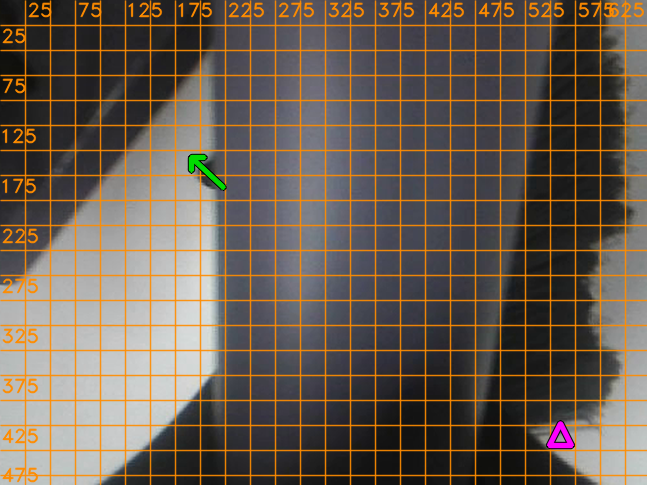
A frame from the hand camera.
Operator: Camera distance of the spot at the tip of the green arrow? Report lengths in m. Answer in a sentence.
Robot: Relative to the camera, the spot at the tip of the green arrow sits at a depth of 0.14 m.
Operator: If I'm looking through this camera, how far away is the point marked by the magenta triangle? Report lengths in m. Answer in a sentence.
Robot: The point marked by the magenta triangle appears at a camera distance of 0.14 m.
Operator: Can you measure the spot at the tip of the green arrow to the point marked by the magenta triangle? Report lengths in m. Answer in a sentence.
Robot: The spot at the tip of the green arrow and the point marked by the magenta triangle sit about 0.10 m from each other.
